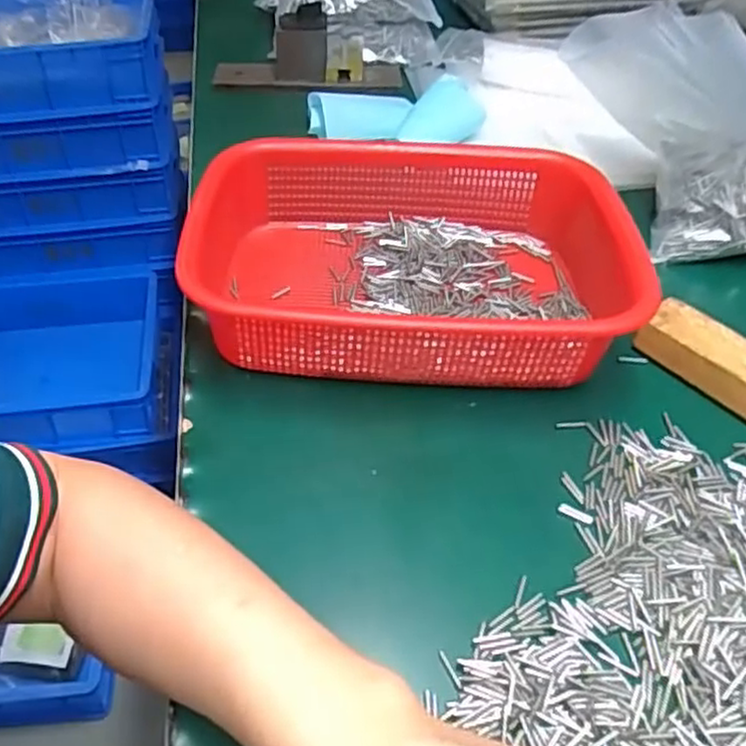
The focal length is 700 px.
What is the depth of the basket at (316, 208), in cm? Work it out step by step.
Edges: (176, 257), (658, 275)
Actual size ≈ 33.6 cm
Size in the image = √((658 - 176)² + (275 - 257)²) = 482 px
Distance from the camera = focal length · actual size / size in the image = 700 · 33.6 / 482 = 48.8 cm
